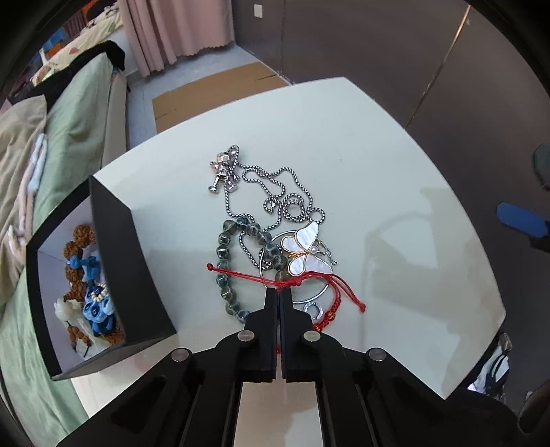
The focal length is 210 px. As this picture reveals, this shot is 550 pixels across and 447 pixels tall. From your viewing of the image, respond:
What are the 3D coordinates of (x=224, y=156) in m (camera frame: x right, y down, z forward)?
(-0.043, -0.068, 0.162)

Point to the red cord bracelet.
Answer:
[303, 282]

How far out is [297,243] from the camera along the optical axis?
0.487ft

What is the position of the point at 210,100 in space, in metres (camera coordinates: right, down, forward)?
(-0.316, -0.658, 0.814)

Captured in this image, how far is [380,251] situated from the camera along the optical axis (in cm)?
14.7

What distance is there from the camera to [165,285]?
137mm

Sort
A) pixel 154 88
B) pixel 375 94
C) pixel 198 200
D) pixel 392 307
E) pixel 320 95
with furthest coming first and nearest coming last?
pixel 154 88, pixel 375 94, pixel 320 95, pixel 198 200, pixel 392 307

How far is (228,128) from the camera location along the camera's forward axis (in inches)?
7.15

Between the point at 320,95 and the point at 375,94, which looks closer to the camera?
the point at 320,95

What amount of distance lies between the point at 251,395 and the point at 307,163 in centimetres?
18.3

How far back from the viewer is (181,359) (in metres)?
0.06

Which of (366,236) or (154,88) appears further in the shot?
(154,88)

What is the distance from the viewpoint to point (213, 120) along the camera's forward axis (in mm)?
186

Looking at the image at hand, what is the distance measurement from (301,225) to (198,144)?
12.3 cm

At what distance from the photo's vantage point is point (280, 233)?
0.15 meters

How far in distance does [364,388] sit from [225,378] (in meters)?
0.05

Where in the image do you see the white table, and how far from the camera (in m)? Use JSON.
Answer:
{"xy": [378, 144], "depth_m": 0.177}

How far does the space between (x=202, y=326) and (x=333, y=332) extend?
8.8 centimetres

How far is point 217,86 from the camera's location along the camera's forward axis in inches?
33.73
